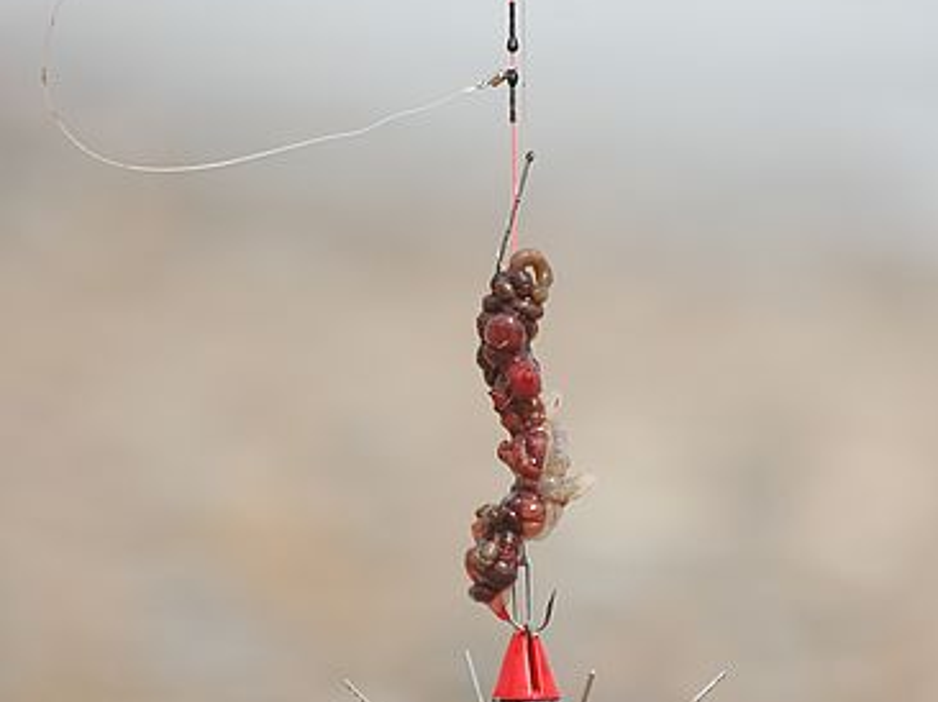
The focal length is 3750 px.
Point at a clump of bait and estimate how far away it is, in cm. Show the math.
Pixel: (521, 429)
Edges: (493, 603), (524, 249)
Apparent span = √((524 - 493)² + (603 - 249)²) = 355 px
Physical span ≈ 8.3 cm
Depth = focal length · physical span / apparent span = 3750 · 8.3 / 355 = 87.7 cm
